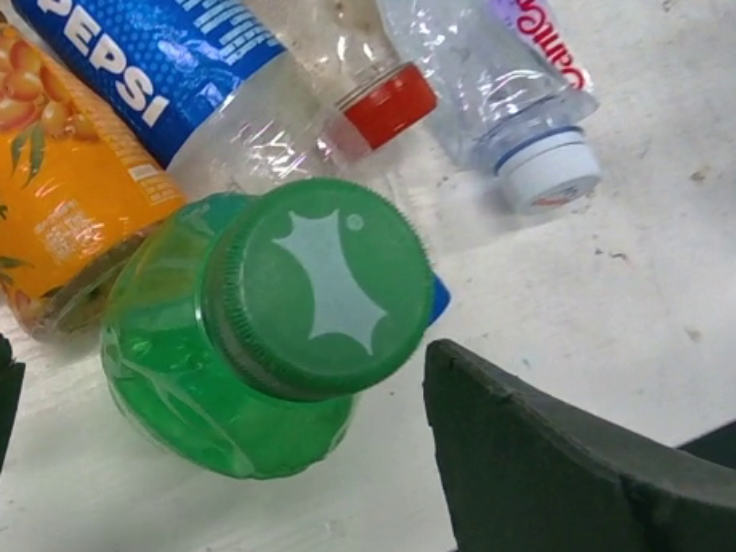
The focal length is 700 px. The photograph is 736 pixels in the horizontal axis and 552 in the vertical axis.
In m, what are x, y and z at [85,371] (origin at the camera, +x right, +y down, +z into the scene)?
(-0.095, 0.033, 0.223)

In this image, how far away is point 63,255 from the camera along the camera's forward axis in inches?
6.74

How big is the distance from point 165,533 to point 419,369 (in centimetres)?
10.8

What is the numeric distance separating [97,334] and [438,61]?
0.528ft

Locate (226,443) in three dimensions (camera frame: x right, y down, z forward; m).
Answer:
(-0.026, 0.031, 0.127)

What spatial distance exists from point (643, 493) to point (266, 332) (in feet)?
0.144

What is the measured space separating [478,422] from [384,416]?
14.0cm

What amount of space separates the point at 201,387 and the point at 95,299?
8.9cm

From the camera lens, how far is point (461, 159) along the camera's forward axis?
28.2cm

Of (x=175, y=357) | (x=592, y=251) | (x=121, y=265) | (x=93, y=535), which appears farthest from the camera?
(x=592, y=251)

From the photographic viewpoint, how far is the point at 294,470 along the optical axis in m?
0.136

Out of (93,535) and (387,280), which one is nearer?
(387,280)

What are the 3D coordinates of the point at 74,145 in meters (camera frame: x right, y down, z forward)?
(-0.079, -0.035, 0.177)

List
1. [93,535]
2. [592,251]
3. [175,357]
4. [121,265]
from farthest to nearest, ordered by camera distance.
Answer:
[592,251] → [93,535] → [121,265] → [175,357]

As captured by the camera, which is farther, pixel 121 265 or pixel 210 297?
pixel 121 265

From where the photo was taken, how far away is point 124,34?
196mm

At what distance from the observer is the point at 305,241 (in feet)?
0.289

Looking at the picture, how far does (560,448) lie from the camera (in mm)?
92

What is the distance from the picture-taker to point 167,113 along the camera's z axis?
20.1cm

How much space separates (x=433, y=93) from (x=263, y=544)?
169mm

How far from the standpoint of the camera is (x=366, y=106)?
9.58 inches

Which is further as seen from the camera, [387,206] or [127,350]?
[127,350]

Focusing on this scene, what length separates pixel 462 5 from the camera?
0.276 metres
